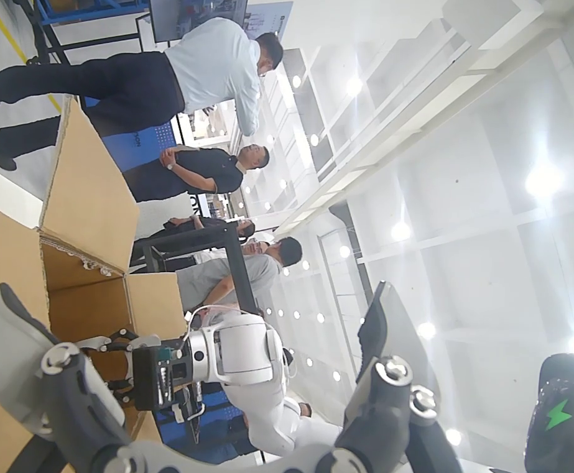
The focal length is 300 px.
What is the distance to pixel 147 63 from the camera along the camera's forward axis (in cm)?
148.5

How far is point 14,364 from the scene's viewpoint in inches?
2.49

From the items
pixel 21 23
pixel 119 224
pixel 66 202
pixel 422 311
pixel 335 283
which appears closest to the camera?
pixel 66 202

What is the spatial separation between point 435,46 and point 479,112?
1.076 metres

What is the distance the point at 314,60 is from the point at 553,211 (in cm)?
396.9

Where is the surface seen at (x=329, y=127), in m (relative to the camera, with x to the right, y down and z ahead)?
(0.734, -1.931, 5.749)

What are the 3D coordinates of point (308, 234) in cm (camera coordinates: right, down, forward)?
(47.0, -3.4, 704.5)

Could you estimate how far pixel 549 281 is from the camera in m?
4.164

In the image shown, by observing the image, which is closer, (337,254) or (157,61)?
(157,61)

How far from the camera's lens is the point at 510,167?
14.427 ft

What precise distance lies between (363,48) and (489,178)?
2593 millimetres

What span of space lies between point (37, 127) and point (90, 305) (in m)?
1.396

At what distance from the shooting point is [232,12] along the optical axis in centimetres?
265.3

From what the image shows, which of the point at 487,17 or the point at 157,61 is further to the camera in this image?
the point at 487,17

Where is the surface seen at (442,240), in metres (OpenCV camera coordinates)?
(2.270, 0.077, 4.793)

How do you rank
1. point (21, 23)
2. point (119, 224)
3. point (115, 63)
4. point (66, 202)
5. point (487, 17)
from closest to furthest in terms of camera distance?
1. point (66, 202)
2. point (119, 224)
3. point (115, 63)
4. point (21, 23)
5. point (487, 17)

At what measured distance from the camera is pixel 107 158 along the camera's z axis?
1.050ft

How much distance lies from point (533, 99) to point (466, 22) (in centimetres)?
134.8

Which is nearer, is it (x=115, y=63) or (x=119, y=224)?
(x=119, y=224)

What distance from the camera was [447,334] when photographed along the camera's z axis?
480.6 cm

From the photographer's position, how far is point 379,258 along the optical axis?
5.749 metres

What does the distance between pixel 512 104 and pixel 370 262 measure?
2.984m

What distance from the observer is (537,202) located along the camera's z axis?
420.3cm
